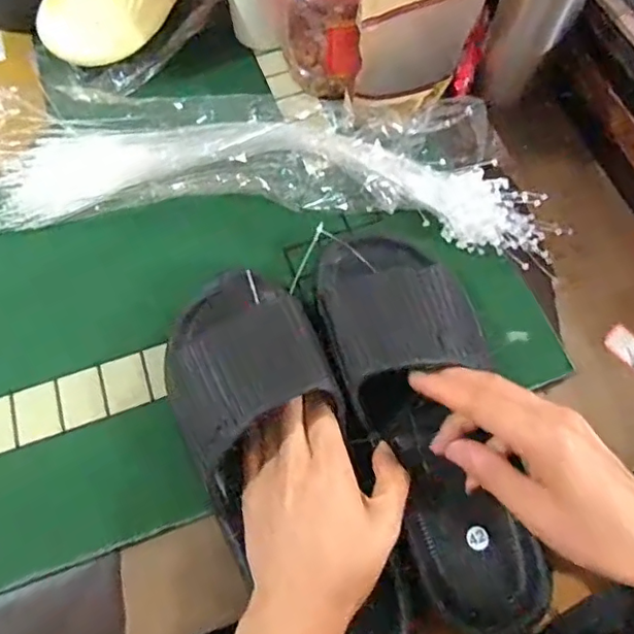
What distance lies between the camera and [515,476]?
0.324 meters

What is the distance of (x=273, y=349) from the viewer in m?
0.399

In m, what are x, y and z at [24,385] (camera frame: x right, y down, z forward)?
(-0.213, 0.048, 0.427)

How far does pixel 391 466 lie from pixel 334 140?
0.264 meters

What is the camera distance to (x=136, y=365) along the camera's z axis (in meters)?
0.429

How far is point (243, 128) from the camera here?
493 millimetres

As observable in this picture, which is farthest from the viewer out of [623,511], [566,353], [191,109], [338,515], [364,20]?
[191,109]

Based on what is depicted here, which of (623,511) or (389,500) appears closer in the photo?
(623,511)

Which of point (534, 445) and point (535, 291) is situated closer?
point (534, 445)

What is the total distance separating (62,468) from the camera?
1.320ft

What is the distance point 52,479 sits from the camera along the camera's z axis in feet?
1.308

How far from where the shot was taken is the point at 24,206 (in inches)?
18.52

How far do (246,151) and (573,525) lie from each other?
353 mm

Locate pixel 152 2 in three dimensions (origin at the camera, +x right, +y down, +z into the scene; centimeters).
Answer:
(-14.4, -27.5, 48.5)

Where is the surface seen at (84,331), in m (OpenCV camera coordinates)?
(-0.178, 0.009, 0.445)

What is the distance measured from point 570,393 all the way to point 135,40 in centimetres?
47.0

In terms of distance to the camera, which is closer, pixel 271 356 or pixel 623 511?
pixel 623 511

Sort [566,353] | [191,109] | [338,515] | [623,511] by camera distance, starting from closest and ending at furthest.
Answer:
1. [623,511]
2. [338,515]
3. [566,353]
4. [191,109]

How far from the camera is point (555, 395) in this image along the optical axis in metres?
0.438

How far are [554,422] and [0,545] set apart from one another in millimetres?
346

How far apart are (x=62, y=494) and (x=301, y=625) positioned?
0.187 m

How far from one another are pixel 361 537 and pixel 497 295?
8.55 inches

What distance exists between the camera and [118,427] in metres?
0.415
